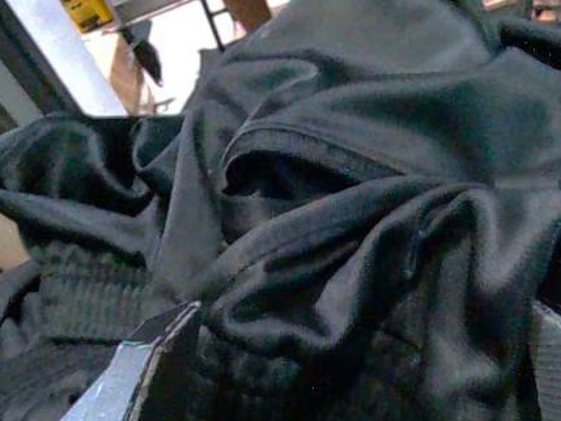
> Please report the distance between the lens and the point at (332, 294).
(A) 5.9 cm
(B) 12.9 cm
(B) 12.9 cm
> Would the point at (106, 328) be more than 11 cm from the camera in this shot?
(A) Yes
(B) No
(A) Yes
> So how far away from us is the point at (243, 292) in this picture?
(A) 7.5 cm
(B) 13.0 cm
(B) 13.0 cm
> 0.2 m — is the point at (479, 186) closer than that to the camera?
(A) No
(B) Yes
(B) Yes
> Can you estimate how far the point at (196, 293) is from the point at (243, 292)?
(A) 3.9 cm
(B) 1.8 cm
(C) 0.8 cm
(B) 1.8 cm
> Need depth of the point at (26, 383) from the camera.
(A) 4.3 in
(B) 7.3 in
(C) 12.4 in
(B) 7.3 in
